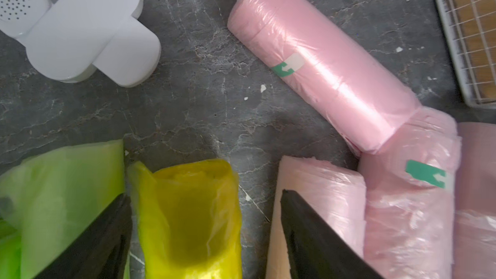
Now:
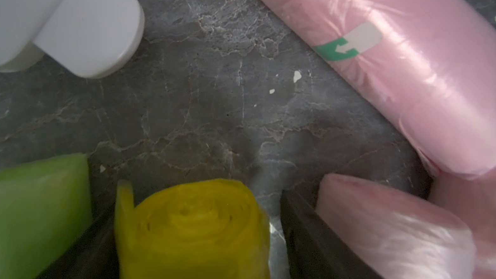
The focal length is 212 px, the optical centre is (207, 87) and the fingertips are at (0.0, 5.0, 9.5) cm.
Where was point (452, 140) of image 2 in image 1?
[358, 126]
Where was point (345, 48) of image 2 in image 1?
[286, 68]
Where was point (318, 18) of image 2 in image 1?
[268, 50]
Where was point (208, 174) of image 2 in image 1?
[201, 157]
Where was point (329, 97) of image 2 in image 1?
[286, 102]
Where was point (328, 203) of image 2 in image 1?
[283, 171]
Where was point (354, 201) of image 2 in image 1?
[296, 165]
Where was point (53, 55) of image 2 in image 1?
[104, 71]
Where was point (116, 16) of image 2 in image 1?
[143, 47]
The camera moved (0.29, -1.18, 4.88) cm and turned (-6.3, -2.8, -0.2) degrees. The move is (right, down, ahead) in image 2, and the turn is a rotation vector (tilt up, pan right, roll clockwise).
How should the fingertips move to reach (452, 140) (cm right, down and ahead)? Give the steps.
Match in image 1: (358, 126)
Lens distortion: small
With the camera's turn undone = (358, 126) rotated by (6.3, 2.8, 0.2) degrees = (372, 104)
Parallax in x = 372 - 452 = -80 px
Pixels from centre = 372 - 207 = 165 px
Depth = (focal length · move right - pixels from centre · move ahead) / parallax = (212 · 0.29 - 165 · 4.88) / (-80) = (61.48 - 805.2) / (-80) = -743.72 / (-80) = 9.3 cm
Right of the camera = (x - centre x) · depth / focal length = (452 - 207) · 9.3 / 212 = 10.7 cm
Down from the camera = (y - centre y) · depth / focal length = (140 - 87) · 9.3 / 212 = 2.3 cm
From the fingertips = (right, down, depth) - fingertips = (10.7, 2.3, 9.3) - (0.0, 5.0, 9.5) = (10.7, -2.7, -0.2) cm
Between the fingers? no
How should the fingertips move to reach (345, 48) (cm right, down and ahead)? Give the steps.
Match in image 1: (286, 68)
Lens distortion: small
With the camera's turn undone = (286, 68) rotated by (6.3, 2.8, 0.2) degrees = (300, 44)
Parallax in x = 300 - 345 = -45 px
Pixels from centre = 300 - 207 = 93 px
Depth = (focal length · move right - pixels from centre · move ahead) / parallax = (212 · 0.29 - 93 · 4.88) / (-45) = (61.48 - 453.84) / (-45) = -392.36 / (-45) = 8.7 cm
Right of the camera = (x - centre x) · depth / focal length = (345 - 207) · 8.7 / 212 = 5.7 cm
Down from the camera = (y - centre y) · depth / focal length = (48 - 87) · 8.7 / 212 = -1.6 cm
From the fingertips = (right, down, depth) - fingertips = (5.7, -1.6, 8.7) - (0.0, 5.0, 9.5) = (5.7, -6.6, -0.8) cm
Between the fingers? no
